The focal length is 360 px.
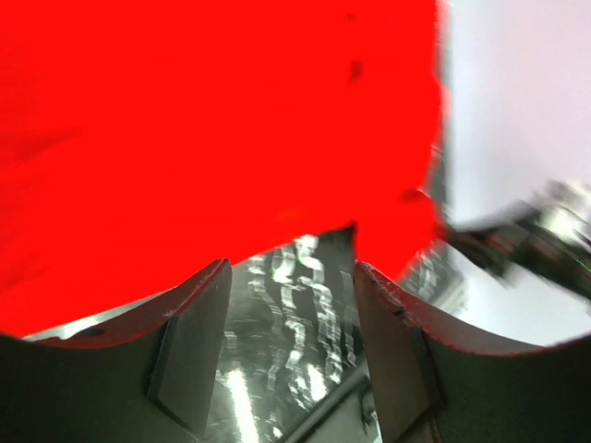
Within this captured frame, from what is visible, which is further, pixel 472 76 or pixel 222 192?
pixel 472 76

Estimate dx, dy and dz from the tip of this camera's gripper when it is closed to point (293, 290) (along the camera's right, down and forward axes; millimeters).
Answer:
(-2, 51, 241)

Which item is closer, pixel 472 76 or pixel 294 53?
pixel 294 53

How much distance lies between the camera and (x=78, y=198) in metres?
0.23

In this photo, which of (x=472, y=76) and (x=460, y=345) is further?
(x=472, y=76)

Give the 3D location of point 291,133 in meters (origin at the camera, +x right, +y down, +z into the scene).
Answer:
(-0.006, -0.092, 0.360)

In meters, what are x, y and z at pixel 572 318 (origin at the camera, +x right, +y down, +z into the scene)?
(0.519, 0.177, 0.671)

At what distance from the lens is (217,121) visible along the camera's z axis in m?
0.30

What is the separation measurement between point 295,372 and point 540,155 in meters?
0.56

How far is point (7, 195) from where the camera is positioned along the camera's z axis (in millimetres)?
205

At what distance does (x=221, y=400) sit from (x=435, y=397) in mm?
315

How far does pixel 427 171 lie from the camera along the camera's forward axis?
0.59 metres

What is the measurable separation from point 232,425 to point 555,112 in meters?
0.67

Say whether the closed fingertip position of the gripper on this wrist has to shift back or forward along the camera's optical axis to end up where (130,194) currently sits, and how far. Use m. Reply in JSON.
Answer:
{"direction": "forward", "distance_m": 0.106}

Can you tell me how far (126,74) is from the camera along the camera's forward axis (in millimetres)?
243

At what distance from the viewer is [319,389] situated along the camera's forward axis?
44.2 cm

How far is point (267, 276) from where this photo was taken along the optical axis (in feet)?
1.18

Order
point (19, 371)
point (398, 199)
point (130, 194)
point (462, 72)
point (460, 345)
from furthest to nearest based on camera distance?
point (462, 72)
point (398, 199)
point (130, 194)
point (460, 345)
point (19, 371)

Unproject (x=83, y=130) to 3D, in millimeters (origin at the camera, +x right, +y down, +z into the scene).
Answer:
(-137, -60, 228)

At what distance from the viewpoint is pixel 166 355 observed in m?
0.08

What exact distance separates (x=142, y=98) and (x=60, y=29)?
0.06 meters

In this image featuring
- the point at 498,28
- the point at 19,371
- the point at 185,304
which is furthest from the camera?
the point at 498,28

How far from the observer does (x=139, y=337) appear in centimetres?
7.1

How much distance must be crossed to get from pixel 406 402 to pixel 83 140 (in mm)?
239

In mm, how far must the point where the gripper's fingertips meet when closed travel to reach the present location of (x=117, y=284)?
166

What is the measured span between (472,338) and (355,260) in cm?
40.0

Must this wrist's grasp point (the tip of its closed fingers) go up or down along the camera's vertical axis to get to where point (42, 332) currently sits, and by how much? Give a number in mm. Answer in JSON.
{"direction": "down", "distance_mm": 49}
